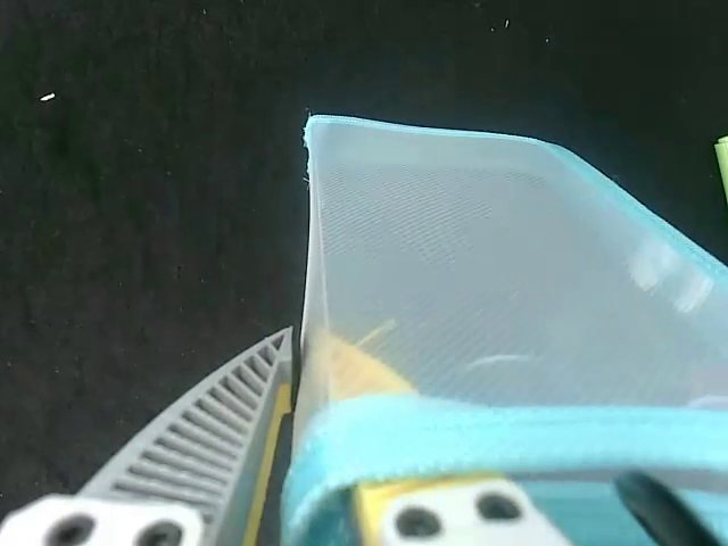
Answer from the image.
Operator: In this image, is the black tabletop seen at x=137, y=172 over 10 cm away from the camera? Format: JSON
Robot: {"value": true}
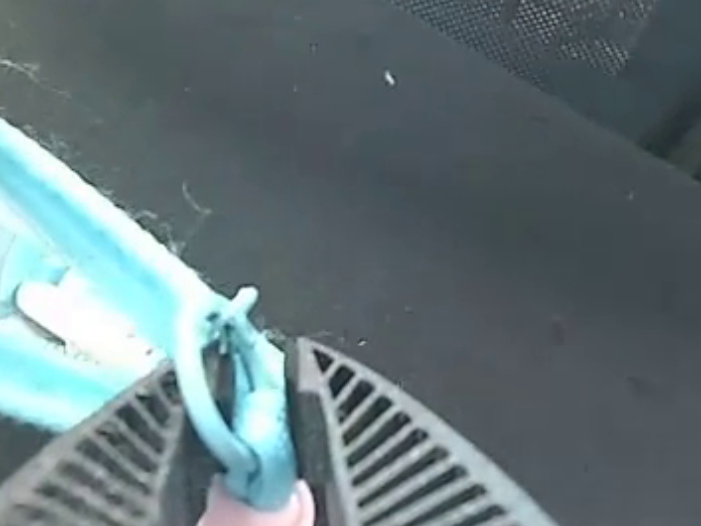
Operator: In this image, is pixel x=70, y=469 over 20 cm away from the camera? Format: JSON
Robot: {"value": false}
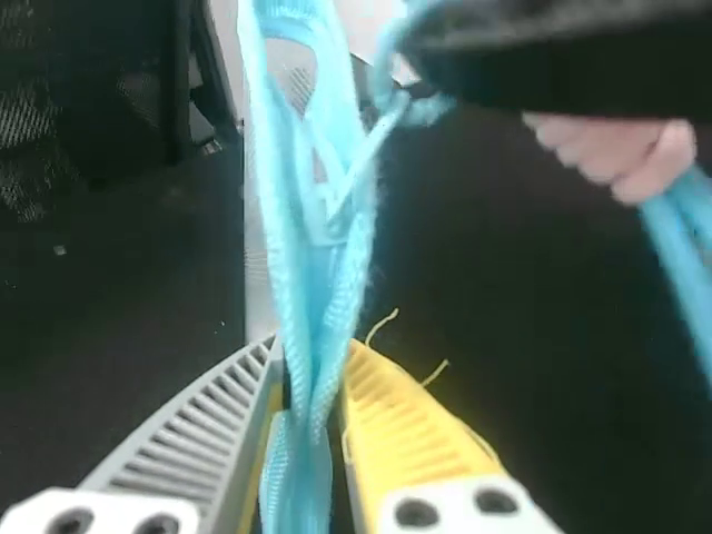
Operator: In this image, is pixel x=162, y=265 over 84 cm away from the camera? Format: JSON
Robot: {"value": false}
